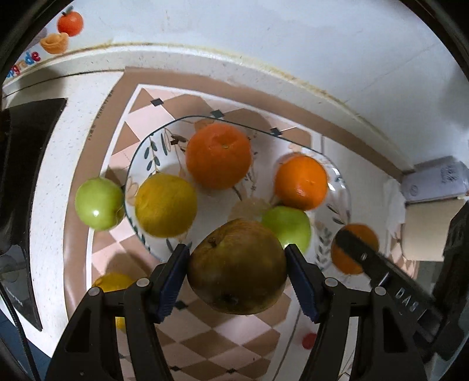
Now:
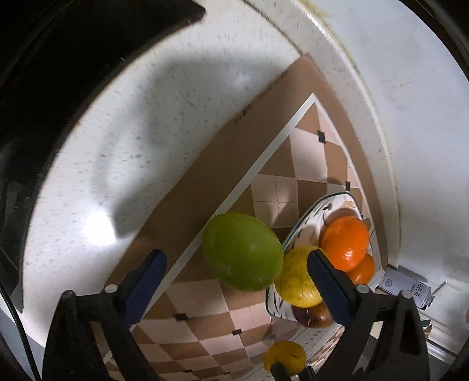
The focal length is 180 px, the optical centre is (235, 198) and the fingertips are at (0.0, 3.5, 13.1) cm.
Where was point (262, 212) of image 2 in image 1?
[124, 176]
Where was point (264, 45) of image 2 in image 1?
[98, 88]
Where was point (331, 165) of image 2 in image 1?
[177, 111]
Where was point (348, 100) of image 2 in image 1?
[167, 63]
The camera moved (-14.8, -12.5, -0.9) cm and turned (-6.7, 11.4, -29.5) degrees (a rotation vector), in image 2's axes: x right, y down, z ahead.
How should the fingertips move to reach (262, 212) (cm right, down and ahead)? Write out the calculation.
Same point in image 1: (124, 176)
Lens distortion: too large to triangulate
Estimated depth ≈ 15.4 cm
Right of the camera = (x - centre x) × depth / focal length = (262 - 235) × 15.4 / 180 = 2.3 cm
Down from the camera = (y - centre y) × depth / focal length = (212 - 198) × 15.4 / 180 = 1.2 cm
From the fingertips = (right, down, depth) - fingertips = (2.3, 1.2, 15.4) - (0.0, 3.5, 13.1) = (2.3, -2.3, 2.3) cm
Between the fingers? no
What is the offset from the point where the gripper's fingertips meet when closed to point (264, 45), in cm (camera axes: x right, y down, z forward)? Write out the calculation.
Same point in image 1: (98, 88)
Lens distortion: too large to triangulate
Estimated depth ≈ 12.2 cm
Right of the camera ≈ 2.7 cm
Down from the camera ≈ -14.5 cm
From the fingertips = (right, down, depth) - fingertips = (2.7, -14.5, 12.2) - (0.0, 3.5, 13.1) = (2.7, -18.0, -0.9) cm
Between the fingers? no
